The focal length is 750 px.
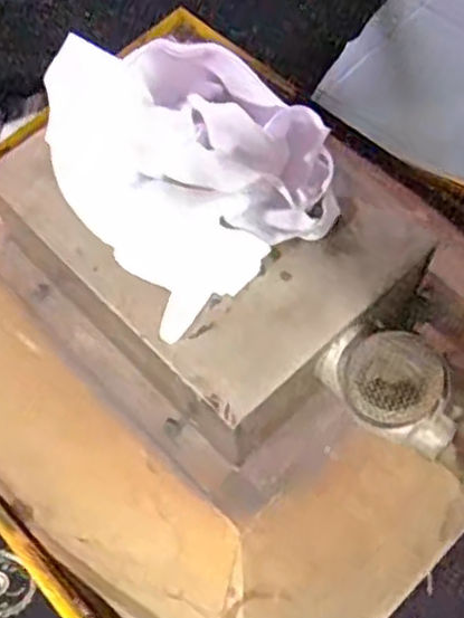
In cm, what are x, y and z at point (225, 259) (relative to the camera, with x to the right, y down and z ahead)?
(-0.4, -2.4, 37.6)

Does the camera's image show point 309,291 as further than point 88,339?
No

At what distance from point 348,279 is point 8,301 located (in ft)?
0.71

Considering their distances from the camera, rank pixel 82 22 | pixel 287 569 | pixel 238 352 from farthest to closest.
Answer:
pixel 82 22 → pixel 287 569 → pixel 238 352

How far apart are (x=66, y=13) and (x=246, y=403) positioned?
0.65 metres

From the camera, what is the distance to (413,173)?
551 mm

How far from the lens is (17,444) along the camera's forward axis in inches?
18.25

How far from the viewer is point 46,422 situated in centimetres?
45.7

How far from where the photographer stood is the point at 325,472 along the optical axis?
0.41 meters

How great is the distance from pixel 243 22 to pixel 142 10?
0.11 metres

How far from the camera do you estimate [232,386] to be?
14.18 inches

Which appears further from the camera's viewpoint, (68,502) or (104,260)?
(68,502)

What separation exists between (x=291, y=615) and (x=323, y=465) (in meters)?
0.08

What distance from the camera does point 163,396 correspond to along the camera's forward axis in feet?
1.39

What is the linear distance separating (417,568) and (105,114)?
305mm

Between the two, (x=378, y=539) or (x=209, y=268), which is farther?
(x=378, y=539)

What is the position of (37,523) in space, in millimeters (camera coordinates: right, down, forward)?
(-120, 132, 454)

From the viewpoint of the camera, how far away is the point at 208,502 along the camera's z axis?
1.343 ft

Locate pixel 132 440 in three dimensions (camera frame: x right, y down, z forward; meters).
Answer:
(-0.058, 0.076, 0.430)

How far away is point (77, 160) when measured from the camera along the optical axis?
36.4 centimetres

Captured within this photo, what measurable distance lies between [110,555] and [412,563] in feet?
0.57

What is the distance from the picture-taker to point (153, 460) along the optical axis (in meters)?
0.42

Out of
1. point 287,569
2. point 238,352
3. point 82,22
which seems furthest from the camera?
point 82,22
